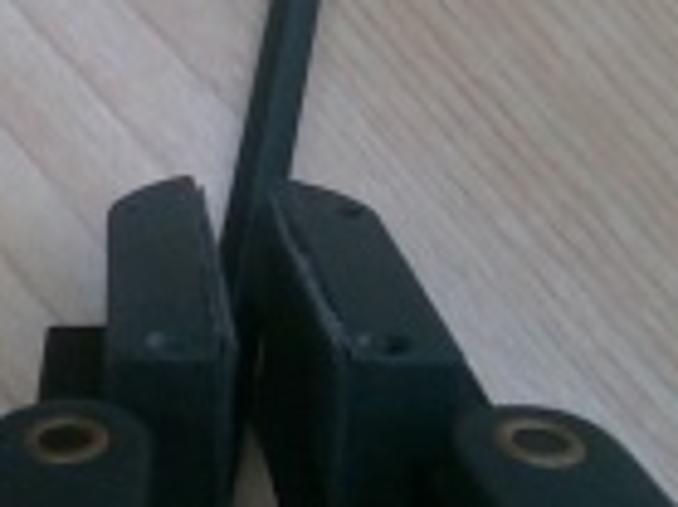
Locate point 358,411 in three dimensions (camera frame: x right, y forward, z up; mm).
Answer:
(1, 74, -11)

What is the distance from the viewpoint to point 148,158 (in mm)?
117

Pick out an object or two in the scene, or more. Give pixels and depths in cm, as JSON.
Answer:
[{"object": "thin black strip", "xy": [304, 46], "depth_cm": 12.4}]

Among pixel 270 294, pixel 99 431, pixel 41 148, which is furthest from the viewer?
pixel 41 148

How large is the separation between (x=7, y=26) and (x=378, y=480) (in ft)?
0.238

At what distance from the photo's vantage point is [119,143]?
11.7 cm

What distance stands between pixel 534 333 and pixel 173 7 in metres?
0.055

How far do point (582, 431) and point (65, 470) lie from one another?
3.4cm

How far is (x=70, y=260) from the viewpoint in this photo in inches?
4.41

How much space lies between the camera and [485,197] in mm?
122

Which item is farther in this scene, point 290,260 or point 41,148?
point 41,148

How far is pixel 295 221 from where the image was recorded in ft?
0.289

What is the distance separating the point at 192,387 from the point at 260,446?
0.93 inches

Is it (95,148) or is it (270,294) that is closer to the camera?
(270,294)

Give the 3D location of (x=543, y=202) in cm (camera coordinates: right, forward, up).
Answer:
(2.2, 12.3, 0.6)

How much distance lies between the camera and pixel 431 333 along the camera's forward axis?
3.04 inches

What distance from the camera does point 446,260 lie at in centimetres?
11.9

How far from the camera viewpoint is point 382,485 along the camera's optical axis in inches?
3.01
